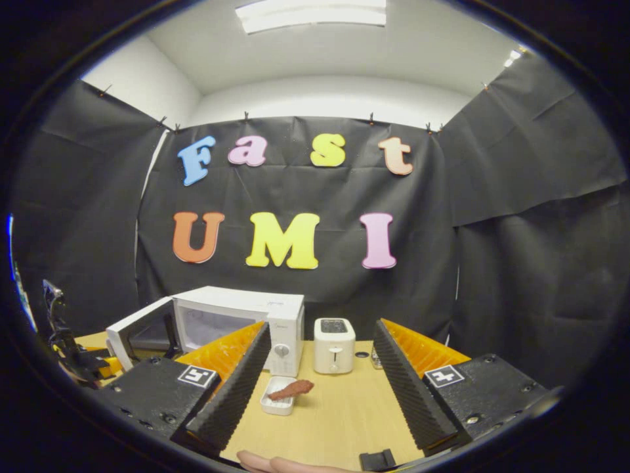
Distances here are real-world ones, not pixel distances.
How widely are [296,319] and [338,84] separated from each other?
6.313 feet

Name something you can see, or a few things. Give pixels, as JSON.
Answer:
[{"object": "wooden counter", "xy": [327, 420]}]

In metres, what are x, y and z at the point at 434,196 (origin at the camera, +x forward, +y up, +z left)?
(1.018, 0.254, -0.665)

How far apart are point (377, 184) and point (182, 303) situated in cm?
108.2

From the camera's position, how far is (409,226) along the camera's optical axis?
1017 mm

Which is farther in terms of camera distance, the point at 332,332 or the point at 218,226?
the point at 218,226

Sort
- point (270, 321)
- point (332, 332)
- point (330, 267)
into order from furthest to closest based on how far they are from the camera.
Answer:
point (330, 267) > point (332, 332) > point (270, 321)

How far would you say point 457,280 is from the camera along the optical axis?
0.888 meters

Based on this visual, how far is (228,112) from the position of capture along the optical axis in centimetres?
126.9

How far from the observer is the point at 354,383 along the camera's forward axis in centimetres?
48.4

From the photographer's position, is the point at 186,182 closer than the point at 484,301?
No

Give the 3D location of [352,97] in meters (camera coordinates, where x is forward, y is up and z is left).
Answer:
(1.282, 1.224, -0.283)

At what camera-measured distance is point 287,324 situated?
0.515 m

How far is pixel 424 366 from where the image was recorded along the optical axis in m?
0.077

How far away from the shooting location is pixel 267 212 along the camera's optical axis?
1.073m

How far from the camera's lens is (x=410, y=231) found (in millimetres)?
1019

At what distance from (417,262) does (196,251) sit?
115.9 cm

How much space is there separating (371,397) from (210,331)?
2.148 feet
